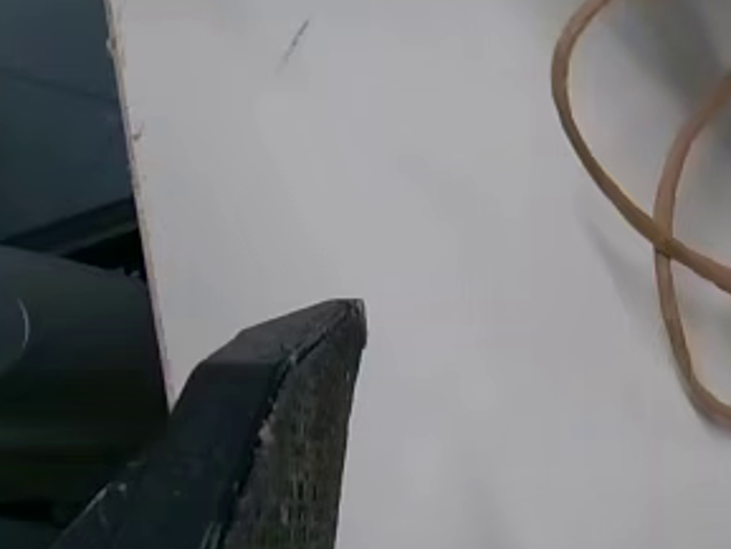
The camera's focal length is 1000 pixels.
Between point column 522, row 540 and point column 147, row 46, the one lying at greater depth is point column 147, row 46.
Between point column 147, row 46 and point column 709, row 16, the distance is 0.129 meters.
The actual distance between point column 307, row 150 and point column 719, row 223 is close to 0.087 meters.
The distance separating point column 540, row 302 and point column 276, row 244 is roughly 0.055 meters.
Depth-wise, of point column 719, row 223 and point column 307, row 150, the nearer is point column 719, row 223.
In camera coordinates, point column 276, row 244 has a depth of 0.203 meters.
